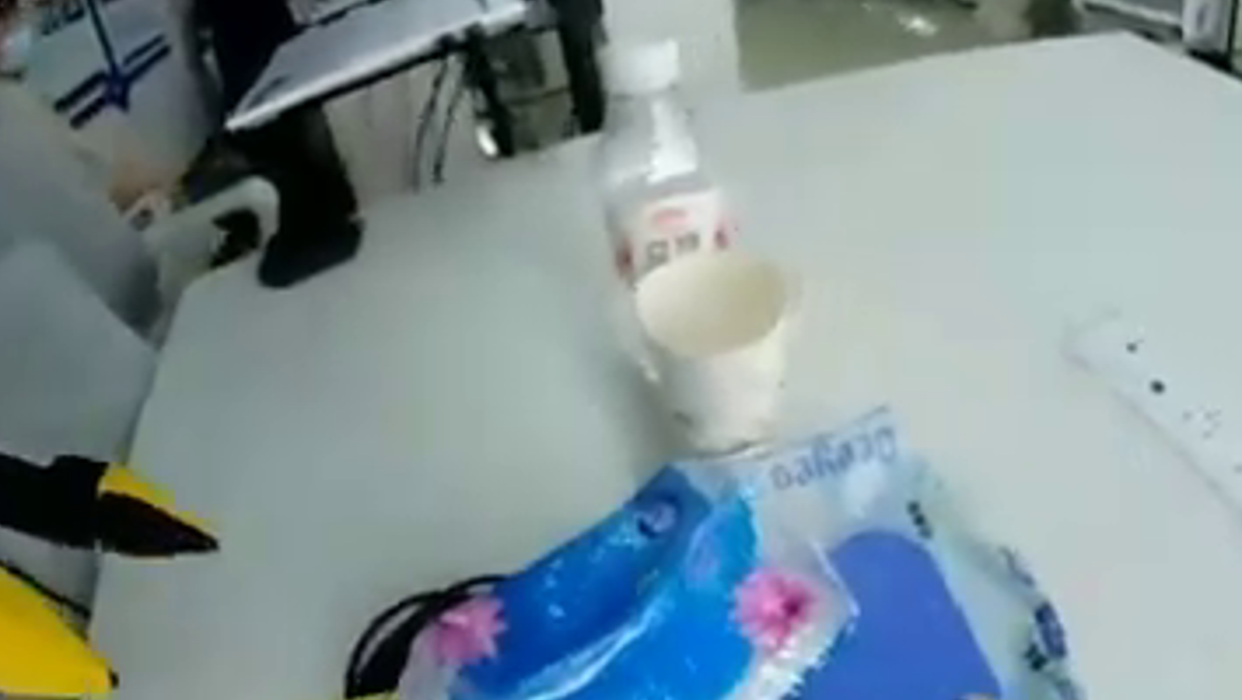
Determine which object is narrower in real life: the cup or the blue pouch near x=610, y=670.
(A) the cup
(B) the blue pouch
A
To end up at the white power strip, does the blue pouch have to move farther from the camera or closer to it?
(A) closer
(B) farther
B
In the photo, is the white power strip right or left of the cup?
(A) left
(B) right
B
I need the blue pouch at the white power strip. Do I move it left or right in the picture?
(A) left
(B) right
B
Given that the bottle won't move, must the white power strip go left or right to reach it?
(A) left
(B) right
A
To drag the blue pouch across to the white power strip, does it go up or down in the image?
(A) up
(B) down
A
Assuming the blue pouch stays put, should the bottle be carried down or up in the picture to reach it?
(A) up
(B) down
B
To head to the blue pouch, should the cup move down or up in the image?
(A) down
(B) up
A
